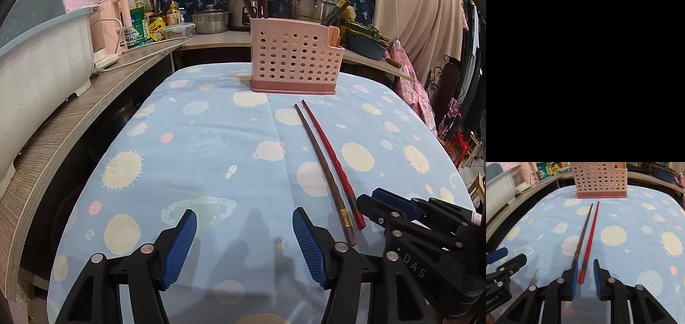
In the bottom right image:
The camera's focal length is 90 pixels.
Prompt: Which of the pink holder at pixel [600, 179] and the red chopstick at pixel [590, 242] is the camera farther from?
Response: The pink holder

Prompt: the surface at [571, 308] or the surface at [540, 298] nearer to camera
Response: The surface at [540, 298]

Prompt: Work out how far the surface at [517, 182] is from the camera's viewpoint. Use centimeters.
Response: 50.2 cm

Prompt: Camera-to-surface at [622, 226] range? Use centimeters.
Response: 18.9 cm

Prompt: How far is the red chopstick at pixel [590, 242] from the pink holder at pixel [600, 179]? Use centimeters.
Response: 21.8 cm

